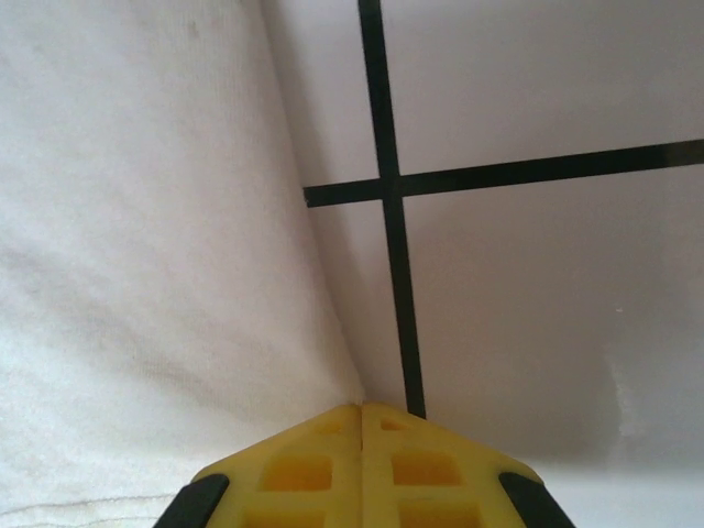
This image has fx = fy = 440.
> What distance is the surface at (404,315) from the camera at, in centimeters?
8.9
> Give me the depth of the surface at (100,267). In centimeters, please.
9.6
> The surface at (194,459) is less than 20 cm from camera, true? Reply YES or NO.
YES
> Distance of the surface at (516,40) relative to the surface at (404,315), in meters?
0.053
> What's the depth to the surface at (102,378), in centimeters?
10.5
